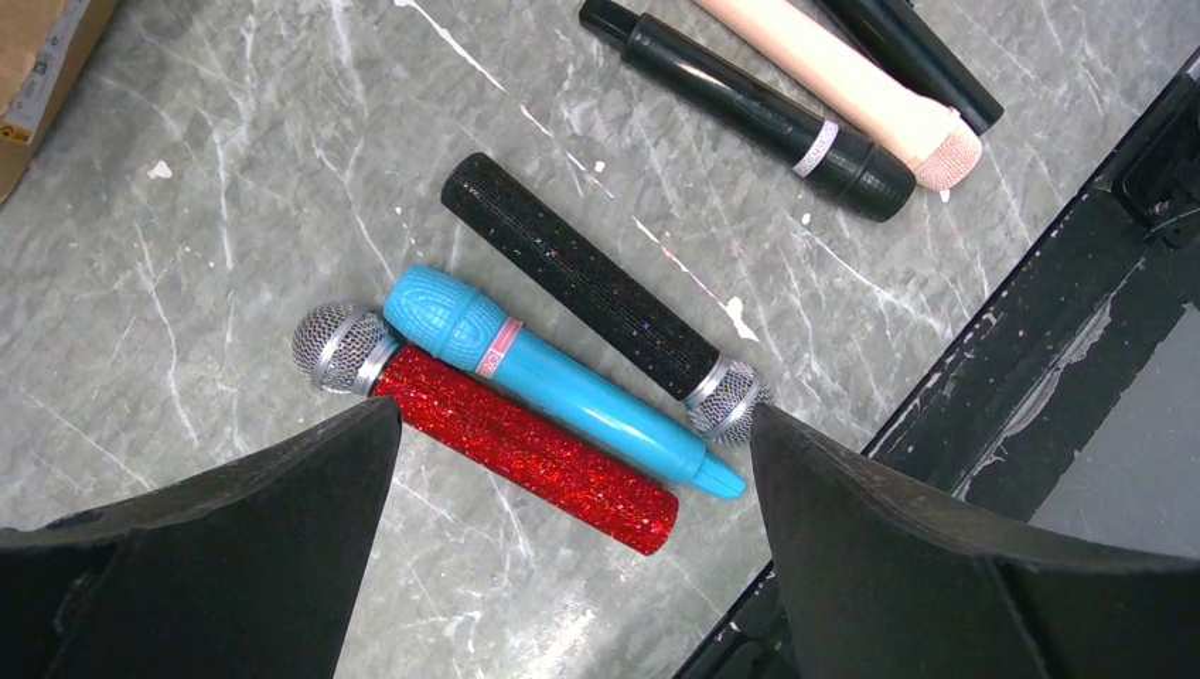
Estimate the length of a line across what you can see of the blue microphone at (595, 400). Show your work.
Actual size ≈ 23.2 cm
Edge pixels: (394, 289), (743, 482)
Size in the image = √((743 − 394)² + (482 − 289)²) = 399 px
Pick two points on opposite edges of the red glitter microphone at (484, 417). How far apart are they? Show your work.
Actual size ≈ 23.1 cm
Edge pixels: (300, 323), (675, 516)
Size in the image = √((675 − 300)² + (516 − 323)²) = 422 px
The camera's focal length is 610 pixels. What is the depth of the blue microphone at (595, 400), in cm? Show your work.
Depth = focal length × actual size / size in the image = 610 × 23.2 / 399 = 35.5 cm
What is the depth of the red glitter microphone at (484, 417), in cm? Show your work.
Depth = focal length × actual size / size in the image = 610 × 23.1 / 422 = 33.4 cm
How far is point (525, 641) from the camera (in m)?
0.37
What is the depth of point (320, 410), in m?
0.36
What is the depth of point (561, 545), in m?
0.37
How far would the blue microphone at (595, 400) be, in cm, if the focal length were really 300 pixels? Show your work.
Depth = focal length × actual size / size in the image = 300 × 23.2 / 399 = 17.4 cm
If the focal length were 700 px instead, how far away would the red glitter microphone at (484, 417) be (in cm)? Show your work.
Depth = focal length × actual size / size in the image = 700 × 23.1 / 422 = 38.3 cm
